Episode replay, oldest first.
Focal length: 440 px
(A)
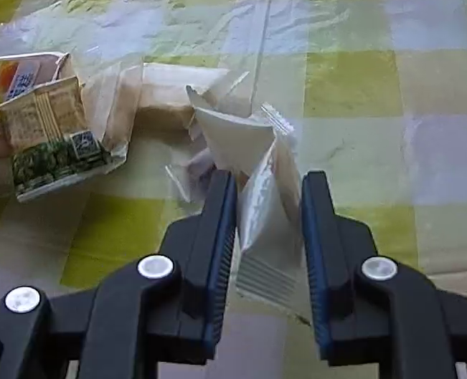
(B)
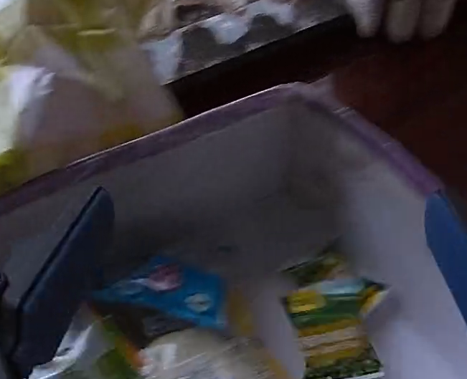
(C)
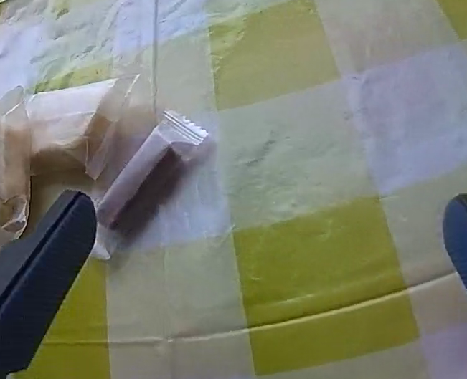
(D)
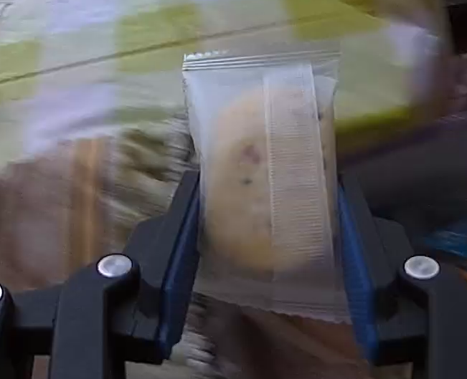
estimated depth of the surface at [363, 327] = 8 cm
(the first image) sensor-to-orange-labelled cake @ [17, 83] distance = 25 cm
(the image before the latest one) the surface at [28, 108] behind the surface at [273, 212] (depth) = 4 cm
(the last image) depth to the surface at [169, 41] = 26 cm
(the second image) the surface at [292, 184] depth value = 35 cm
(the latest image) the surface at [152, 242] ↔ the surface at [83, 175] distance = 10 cm
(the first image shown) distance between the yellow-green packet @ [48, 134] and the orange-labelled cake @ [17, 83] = 7 cm
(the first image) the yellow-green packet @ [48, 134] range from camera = 21 cm
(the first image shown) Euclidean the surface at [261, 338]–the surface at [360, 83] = 15 cm
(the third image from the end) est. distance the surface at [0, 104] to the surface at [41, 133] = 4 cm
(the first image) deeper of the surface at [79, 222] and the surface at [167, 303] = the surface at [79, 222]
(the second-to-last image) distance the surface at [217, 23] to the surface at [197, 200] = 10 cm
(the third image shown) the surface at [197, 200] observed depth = 18 cm
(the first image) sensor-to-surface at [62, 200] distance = 24 cm
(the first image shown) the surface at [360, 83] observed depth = 24 cm
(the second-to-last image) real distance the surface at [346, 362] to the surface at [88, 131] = 14 cm
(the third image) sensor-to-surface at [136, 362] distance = 16 cm
